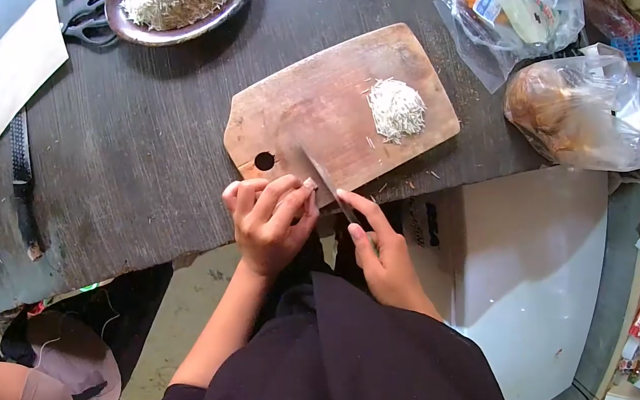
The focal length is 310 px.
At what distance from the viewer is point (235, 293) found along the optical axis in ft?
1.141

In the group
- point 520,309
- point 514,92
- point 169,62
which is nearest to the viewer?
point 169,62

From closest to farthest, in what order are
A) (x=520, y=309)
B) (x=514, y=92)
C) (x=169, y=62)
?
1. (x=169, y=62)
2. (x=514, y=92)
3. (x=520, y=309)

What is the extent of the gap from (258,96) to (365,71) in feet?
0.412

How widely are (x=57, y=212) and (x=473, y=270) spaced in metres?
0.699

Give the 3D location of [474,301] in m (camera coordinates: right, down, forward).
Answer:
(0.311, 0.186, 0.535)

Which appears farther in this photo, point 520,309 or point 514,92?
point 520,309

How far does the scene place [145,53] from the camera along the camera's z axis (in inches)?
12.07

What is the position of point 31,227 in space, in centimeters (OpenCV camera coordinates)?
(-41.5, 1.6, 30.1)

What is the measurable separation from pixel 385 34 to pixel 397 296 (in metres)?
0.304

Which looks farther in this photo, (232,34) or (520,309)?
(520,309)

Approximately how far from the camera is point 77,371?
0.416 m

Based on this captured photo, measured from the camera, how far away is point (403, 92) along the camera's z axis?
1.114 ft

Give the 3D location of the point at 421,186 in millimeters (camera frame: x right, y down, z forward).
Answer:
(130, -20, 383)

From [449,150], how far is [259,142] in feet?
0.780

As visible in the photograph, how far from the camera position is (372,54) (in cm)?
33.7

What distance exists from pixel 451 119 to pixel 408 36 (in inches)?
4.63

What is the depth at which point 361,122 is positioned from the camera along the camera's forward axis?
1.136ft

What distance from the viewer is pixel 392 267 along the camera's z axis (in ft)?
1.023

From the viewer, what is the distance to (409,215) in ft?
2.463

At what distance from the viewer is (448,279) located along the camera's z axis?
603mm

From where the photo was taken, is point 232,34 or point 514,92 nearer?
point 232,34

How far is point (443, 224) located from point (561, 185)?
357 mm
